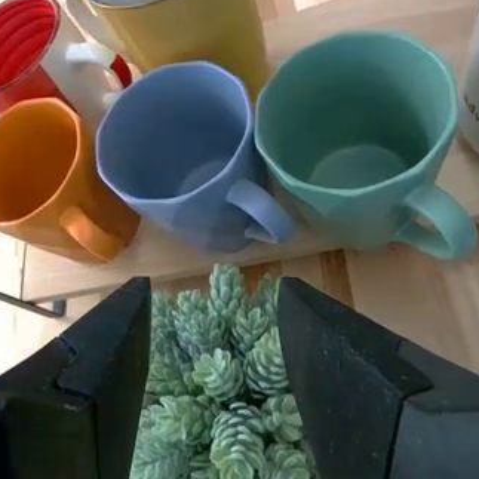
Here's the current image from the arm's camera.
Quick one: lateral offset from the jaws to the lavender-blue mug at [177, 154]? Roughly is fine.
Looks like 0.01 m left.
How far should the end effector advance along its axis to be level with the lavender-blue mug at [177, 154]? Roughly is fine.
I'd say 0.21 m.
